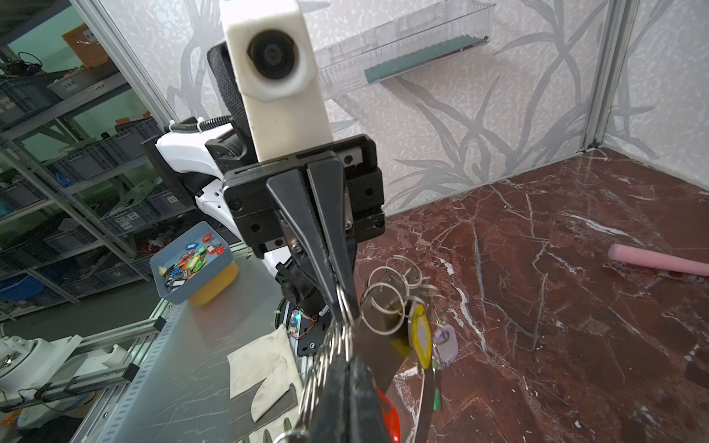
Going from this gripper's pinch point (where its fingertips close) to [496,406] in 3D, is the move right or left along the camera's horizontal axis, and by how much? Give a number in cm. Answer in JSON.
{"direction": "right", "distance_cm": 20.4}

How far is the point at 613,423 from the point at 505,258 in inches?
9.97

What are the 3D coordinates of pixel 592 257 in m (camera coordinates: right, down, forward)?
(0.430, 0.056, 0.433)

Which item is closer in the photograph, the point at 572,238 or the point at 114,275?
the point at 572,238

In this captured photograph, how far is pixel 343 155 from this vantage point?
0.549 ft

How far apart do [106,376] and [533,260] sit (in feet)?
3.147

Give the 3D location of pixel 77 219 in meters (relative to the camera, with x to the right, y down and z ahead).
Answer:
(-2.287, -0.037, 2.133)

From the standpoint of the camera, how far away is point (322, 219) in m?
0.126

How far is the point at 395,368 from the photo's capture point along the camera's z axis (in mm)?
116

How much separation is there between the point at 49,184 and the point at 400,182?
9.283 feet

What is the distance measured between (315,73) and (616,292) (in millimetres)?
534

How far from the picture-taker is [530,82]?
0.611 meters

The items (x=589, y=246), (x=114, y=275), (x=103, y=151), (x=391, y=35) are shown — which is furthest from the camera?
(x=114, y=275)

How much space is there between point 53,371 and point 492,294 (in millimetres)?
1070

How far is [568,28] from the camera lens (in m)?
0.553

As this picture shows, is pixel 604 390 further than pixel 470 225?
No

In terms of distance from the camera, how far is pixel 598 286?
39.8cm

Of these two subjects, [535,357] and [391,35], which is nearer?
[535,357]

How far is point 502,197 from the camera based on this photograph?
0.613m

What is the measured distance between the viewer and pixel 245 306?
633 mm

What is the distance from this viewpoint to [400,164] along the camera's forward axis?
0.723 metres

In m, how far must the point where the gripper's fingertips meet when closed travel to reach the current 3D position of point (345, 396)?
0.023

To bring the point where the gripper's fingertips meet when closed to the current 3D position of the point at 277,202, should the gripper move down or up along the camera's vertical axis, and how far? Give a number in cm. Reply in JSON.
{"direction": "up", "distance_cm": 6.1}

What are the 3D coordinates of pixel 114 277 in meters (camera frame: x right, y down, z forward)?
(-2.360, 0.520, 2.555)

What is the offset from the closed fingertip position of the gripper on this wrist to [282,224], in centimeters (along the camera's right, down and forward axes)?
(-3.8, -5.0, 6.0)

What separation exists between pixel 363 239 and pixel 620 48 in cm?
78.0

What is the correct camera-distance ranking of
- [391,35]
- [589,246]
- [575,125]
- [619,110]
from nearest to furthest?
[589,246] → [391,35] → [619,110] → [575,125]
